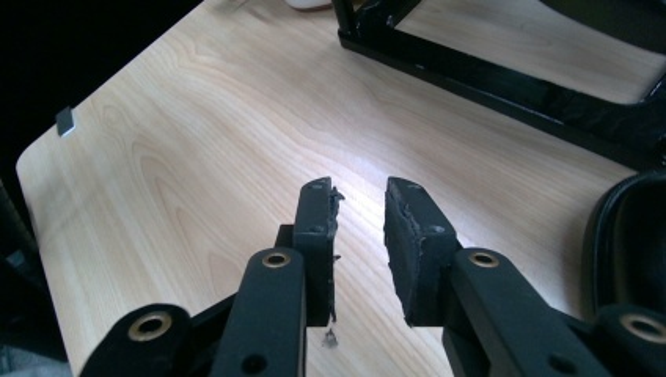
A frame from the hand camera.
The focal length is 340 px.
[request] depth of the surface at 468,121
Measure in cm. A rough figure will do.
[reply] 24 cm
[request] What's the distance from my viewpoint to the surface at 154,241, in cm? A rough figure will do.
[reply] 28 cm
[request] Could you estimate how far the surface at 63,220 is from the camera, in cm? A rough figure will do.
[reply] 33 cm
